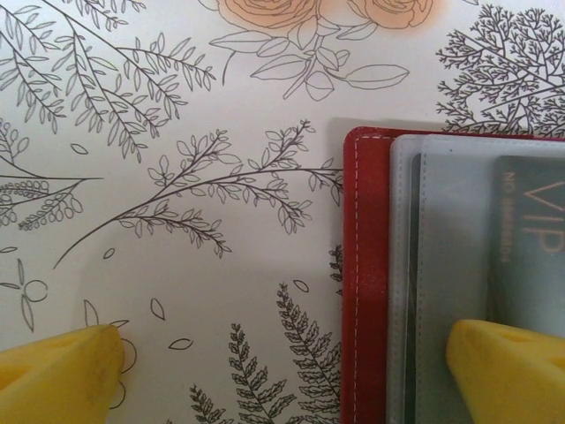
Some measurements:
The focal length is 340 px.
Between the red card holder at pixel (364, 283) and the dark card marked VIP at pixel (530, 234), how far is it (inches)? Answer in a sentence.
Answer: Taking depth into account, the dark card marked VIP at pixel (530, 234) and the red card holder at pixel (364, 283) are 1.9 in apart.
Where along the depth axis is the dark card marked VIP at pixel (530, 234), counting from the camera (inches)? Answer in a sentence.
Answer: From where the picture was taken, the dark card marked VIP at pixel (530, 234) is about 3.7 in away.
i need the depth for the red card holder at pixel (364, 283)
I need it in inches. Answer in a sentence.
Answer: The depth of the red card holder at pixel (364, 283) is 3.9 in.
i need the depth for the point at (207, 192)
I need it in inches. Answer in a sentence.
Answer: The camera is separated from the point at (207, 192) by 4.1 in.
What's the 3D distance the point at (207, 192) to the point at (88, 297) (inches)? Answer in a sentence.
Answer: The point at (207, 192) and the point at (88, 297) are 1.8 in apart.
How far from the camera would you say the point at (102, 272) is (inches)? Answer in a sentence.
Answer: In this image, the depth of the point at (102, 272) is roughly 4.0 in.
